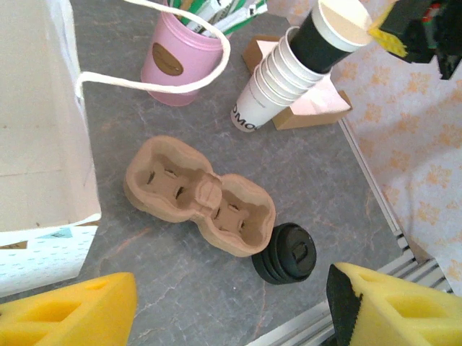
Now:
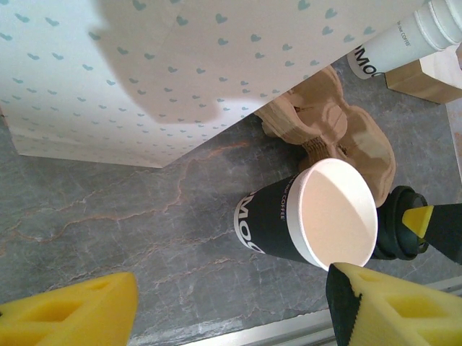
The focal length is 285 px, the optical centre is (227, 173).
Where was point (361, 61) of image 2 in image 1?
[241, 122]
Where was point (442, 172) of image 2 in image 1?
[347, 182]
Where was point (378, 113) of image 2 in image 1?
[272, 155]
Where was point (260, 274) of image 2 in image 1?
[184, 331]
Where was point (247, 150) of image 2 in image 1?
[151, 233]
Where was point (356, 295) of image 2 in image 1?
on the gripper
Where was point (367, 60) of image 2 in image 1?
[244, 120]
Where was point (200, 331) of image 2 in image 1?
out of view
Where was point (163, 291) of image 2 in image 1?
out of view
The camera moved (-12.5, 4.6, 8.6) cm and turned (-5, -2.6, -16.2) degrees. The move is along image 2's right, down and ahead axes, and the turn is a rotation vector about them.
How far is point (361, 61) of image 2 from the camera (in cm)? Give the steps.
Match in image 1: (241, 122)
Lens distortion: small
Without the rotation = (241, 122) rotated by (5, 2.6, 16.2) degrees = (272, 104)
Disparity in x = 272 - 361 = -89 px
Pixels from centre = 272 - 227 = 45 px
Depth = (focal length * move right - pixels from centre * move ahead) / disparity = (285 * (-12.5) - 45 * 8.6) / (-89) = (-3562.5 - 387) / (-89) = -3949.5 / (-89) = 44.4 cm
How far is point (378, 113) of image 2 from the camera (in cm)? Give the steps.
Match in image 1: (272, 155)
Lens distortion: small
Without the rotation = (272, 155) rotated by (5, 2.6, 16.2) degrees = (292, 145)
Disparity in x = 292 - 378 = -86 px
Pixels from centre = 292 - 227 = 65 px
Depth = (focal length * move right - pixels from centre * move ahead) / disparity = (285 * (-12.5) - 65 * 8.6) / (-86) = (-3562.5 - 559) / (-86) = -4121.5 / (-86) = 47.9 cm
